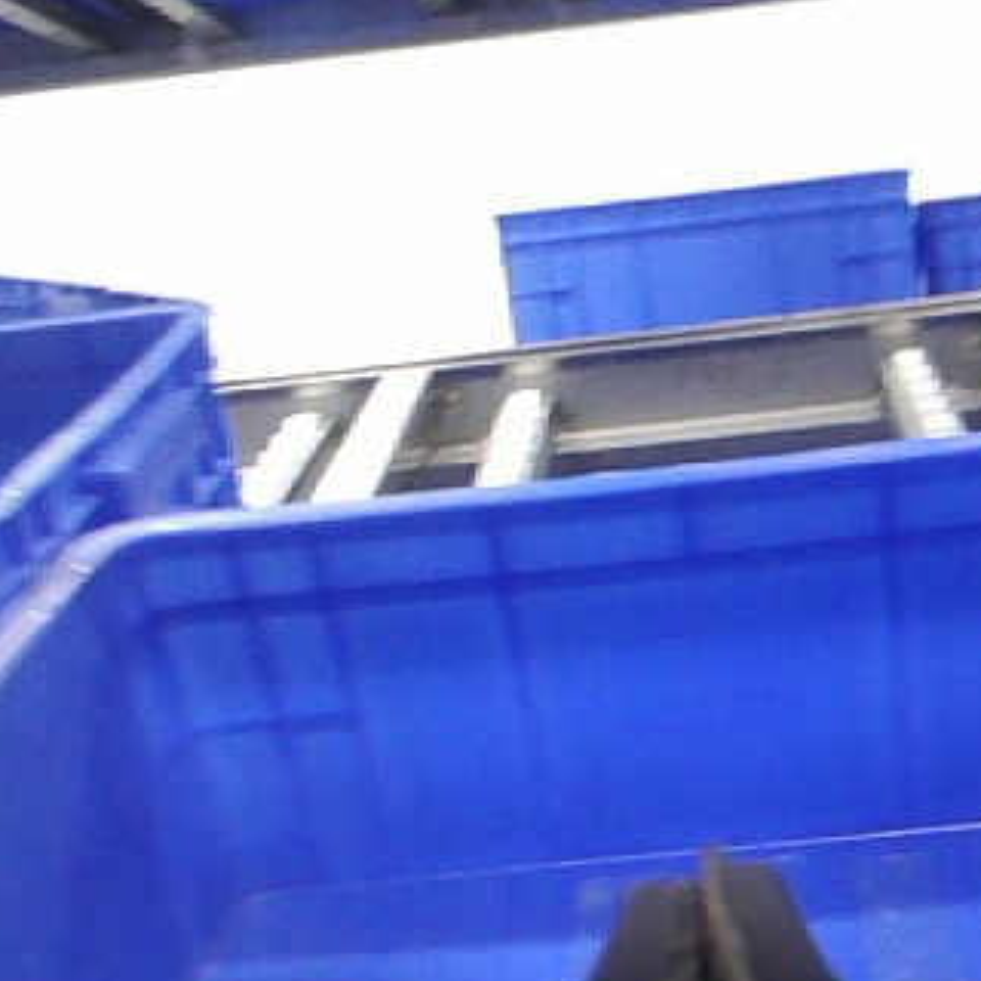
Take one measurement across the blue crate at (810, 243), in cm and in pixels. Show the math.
True span ≈ 41.5 cm
Edges: (509, 280), (911, 234)
Apparent span = sqrt((911 - 509)^2 + (280 - 234)^2) = 405 px
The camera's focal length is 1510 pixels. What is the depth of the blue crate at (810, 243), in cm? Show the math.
Depth = focal length * true span / apparent span = 1510 * 41.5 / 405 = 154.7 cm
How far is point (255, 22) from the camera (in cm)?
207.0
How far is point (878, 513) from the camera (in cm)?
52.8
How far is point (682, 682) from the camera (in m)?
0.556
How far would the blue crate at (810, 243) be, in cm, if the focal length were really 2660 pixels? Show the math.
Depth = focal length * true span / apparent span = 2660 * 41.5 / 405 = 272.6 cm
